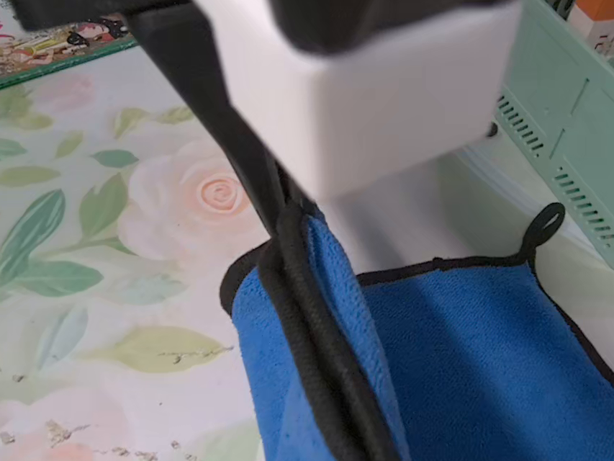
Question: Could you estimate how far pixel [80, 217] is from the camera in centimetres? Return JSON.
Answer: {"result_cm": 31.6}

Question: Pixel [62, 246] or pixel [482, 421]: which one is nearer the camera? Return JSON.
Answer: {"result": "pixel [482, 421]"}

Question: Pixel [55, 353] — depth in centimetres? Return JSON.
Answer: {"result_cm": 26.5}

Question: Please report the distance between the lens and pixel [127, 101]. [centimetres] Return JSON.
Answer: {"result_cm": 37.9}

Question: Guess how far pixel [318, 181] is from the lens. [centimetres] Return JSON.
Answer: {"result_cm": 7.0}

